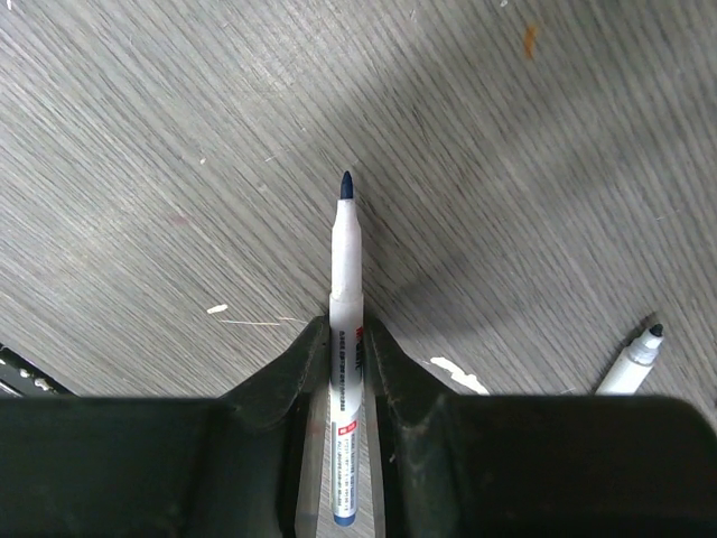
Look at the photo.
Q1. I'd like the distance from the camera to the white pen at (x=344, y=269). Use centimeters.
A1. Approximately 12.5 cm.

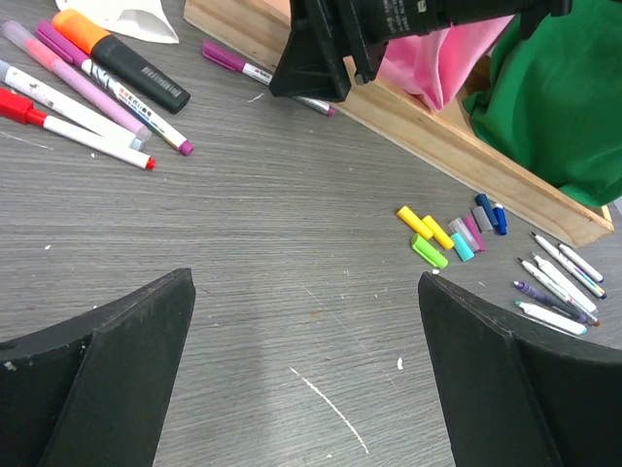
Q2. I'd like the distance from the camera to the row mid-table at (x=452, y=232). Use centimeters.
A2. Approximately 41.2 cm.

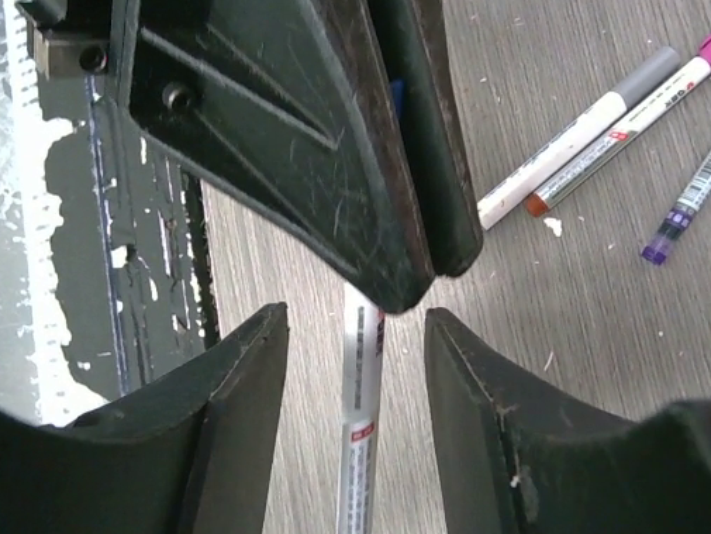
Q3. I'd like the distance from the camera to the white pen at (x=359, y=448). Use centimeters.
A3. Approximately 14.3 cm.

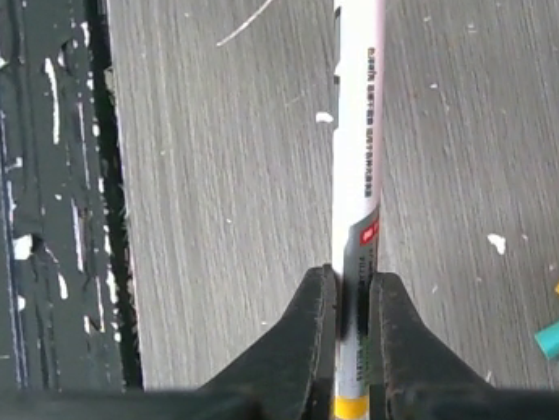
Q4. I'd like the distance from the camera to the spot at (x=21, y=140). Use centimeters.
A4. Approximately 37.9 cm.

